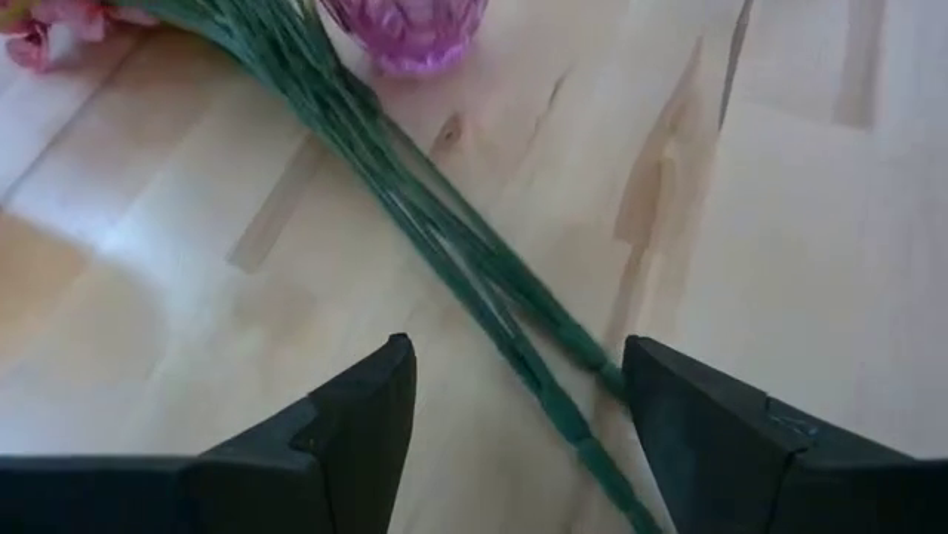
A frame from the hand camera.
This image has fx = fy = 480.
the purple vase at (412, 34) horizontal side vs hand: left
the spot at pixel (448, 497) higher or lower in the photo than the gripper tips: lower
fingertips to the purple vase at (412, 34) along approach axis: 3.1 inches
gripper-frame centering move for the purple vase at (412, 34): 1.3 inches left; 2.9 inches up
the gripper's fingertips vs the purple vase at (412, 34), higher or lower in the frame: lower
